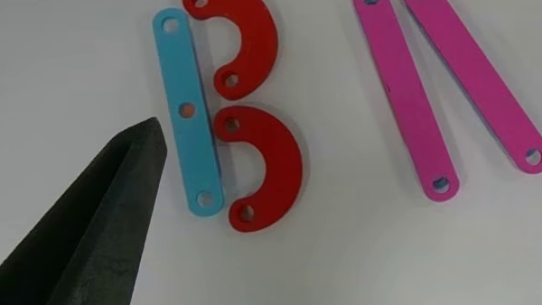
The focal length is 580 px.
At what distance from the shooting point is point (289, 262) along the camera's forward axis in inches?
12.83

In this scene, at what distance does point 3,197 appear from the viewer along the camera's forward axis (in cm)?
35.9

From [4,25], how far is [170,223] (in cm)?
15.9

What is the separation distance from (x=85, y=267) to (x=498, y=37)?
29.6cm

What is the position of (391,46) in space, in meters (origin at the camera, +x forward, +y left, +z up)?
(0.325, -0.069, 0.060)

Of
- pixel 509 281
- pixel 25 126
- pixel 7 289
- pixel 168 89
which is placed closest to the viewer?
pixel 7 289

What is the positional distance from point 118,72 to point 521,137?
0.23 m

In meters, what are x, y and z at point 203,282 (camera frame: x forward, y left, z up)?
(0.332, 0.036, -0.073)

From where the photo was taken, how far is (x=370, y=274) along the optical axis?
31.8 centimetres

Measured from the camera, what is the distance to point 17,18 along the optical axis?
0.37 metres

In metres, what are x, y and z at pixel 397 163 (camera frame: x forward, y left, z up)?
(0.323, -0.072, -0.006)

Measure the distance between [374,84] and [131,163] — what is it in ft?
0.79

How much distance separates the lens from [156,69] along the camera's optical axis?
1.159 ft

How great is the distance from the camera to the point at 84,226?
0.10m

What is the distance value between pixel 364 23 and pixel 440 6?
44 millimetres

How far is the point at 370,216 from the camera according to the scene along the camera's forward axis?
1.057 ft

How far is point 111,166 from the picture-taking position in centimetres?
10.8

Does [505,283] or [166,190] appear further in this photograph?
[166,190]

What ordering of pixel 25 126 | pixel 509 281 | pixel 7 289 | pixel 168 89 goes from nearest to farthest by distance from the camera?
1. pixel 7 289
2. pixel 509 281
3. pixel 168 89
4. pixel 25 126

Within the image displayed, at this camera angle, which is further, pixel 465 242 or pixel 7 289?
pixel 465 242

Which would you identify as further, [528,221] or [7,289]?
[528,221]

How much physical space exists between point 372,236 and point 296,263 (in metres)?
0.04

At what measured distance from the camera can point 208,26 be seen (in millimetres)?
350
